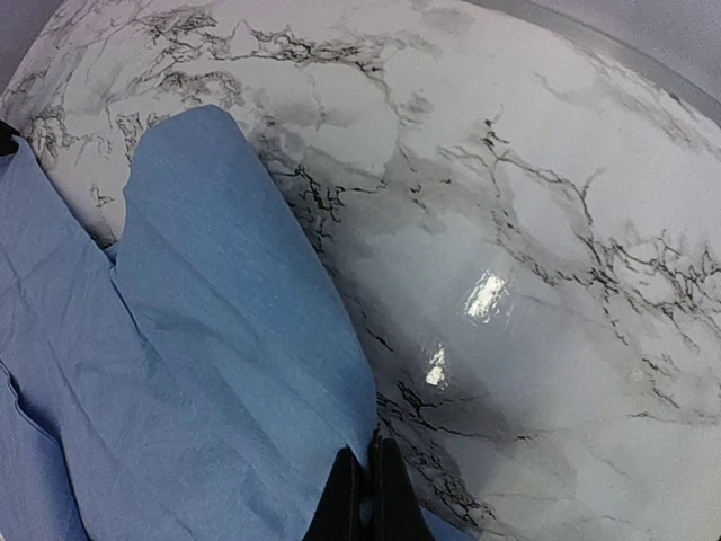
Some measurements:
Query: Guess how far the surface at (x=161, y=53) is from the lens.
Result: 24.2 cm.
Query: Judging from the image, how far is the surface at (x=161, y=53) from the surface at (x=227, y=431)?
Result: 26.6 cm.
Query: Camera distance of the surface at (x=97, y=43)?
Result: 28.7 cm.
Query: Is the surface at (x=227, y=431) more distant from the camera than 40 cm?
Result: No.
